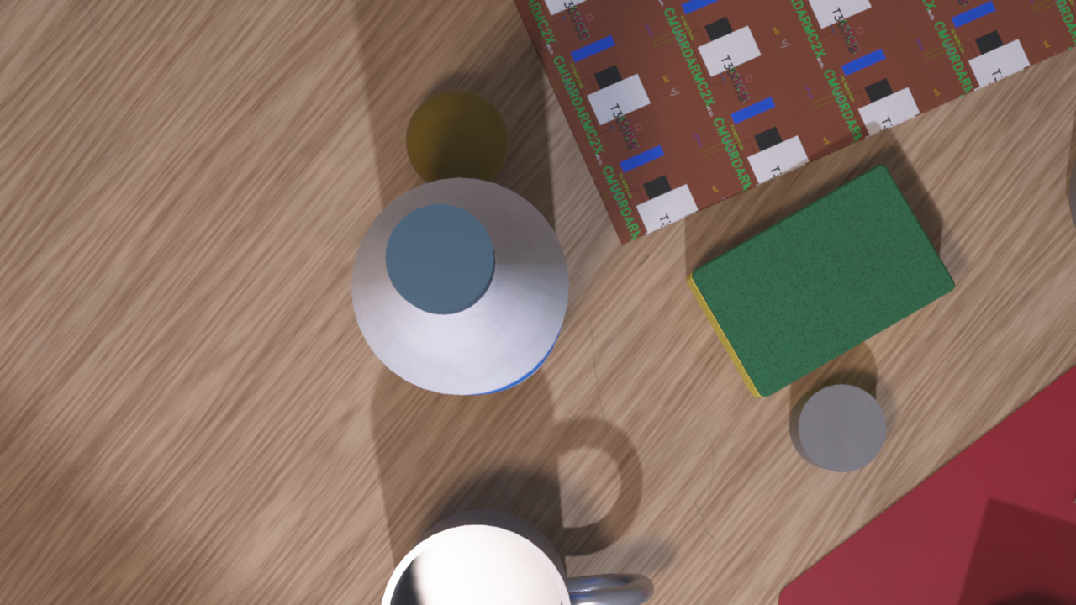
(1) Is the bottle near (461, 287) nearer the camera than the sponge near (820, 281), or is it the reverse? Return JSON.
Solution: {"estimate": "bottle"}
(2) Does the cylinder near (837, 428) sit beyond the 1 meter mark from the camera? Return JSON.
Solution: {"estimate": false}
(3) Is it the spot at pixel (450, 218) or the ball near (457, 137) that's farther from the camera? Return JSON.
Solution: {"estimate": "ball near (457, 137)"}
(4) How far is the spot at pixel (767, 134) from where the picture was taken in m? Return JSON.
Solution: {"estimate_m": 0.734}
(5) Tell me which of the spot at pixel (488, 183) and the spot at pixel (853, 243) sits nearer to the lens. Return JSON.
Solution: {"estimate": "spot at pixel (488, 183)"}
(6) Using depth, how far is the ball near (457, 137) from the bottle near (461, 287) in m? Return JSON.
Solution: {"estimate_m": 0.268}
